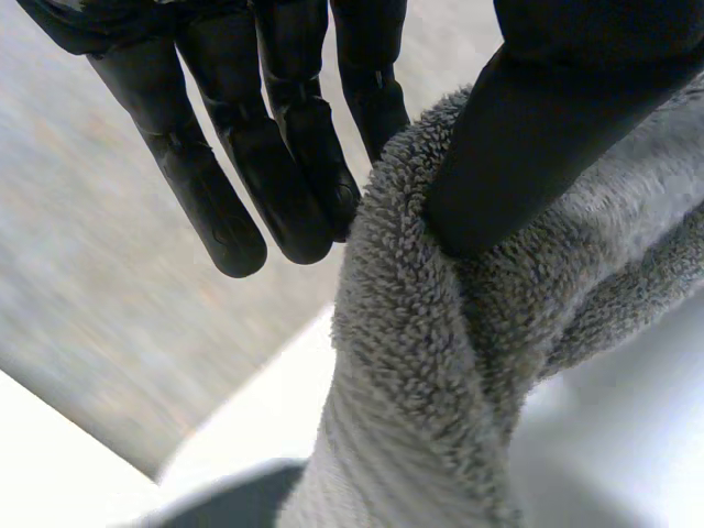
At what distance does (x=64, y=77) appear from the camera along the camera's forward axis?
0.546m

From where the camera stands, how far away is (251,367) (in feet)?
2.214

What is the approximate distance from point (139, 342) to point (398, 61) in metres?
0.572

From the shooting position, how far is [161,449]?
65.8 cm

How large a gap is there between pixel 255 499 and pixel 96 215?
46.9 cm

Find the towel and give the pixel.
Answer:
(429,363)

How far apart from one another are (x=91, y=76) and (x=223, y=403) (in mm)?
495

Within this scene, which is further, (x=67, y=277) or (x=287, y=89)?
(x=67, y=277)

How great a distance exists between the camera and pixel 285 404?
54.1 centimetres

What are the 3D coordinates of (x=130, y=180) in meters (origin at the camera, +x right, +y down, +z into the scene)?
(-0.304, -0.119, 0.586)

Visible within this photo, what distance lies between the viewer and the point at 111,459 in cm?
61.6

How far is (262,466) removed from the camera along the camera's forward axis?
0.319 meters

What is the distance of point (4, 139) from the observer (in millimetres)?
540

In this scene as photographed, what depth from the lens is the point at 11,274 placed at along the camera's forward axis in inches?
22.31

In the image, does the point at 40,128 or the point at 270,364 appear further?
the point at 270,364

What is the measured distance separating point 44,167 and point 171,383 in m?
0.342

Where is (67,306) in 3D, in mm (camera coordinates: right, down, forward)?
(-394, 53, 591)

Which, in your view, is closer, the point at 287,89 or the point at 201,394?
the point at 287,89
